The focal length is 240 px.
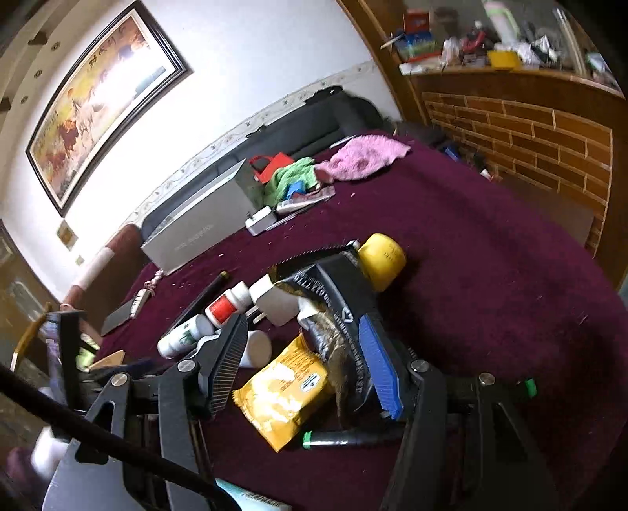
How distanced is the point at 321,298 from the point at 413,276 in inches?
3.51

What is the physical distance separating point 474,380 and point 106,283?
1741mm

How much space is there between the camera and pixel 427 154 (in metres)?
0.31

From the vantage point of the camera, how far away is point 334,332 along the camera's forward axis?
14.8 cm

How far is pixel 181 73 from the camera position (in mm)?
1104

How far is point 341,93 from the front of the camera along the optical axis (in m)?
1.21

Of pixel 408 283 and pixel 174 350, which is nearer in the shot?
pixel 408 283

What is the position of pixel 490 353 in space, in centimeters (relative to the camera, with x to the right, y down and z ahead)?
(12.0, 6.0, 11.0)

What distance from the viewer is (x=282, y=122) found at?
131.9 centimetres

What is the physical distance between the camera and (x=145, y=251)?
47.0cm

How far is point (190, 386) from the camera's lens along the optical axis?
66mm

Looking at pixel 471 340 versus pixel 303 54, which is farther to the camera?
pixel 303 54

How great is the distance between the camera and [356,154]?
36.6cm

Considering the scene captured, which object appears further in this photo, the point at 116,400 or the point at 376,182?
the point at 376,182

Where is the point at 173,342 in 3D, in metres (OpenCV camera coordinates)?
(-0.154, 0.102, 0.249)

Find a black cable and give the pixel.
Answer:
(98, 444)

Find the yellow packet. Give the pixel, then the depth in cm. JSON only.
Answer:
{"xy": [283, 397], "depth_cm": 14.1}

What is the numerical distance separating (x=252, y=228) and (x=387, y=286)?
10.79 inches

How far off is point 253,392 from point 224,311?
118 millimetres
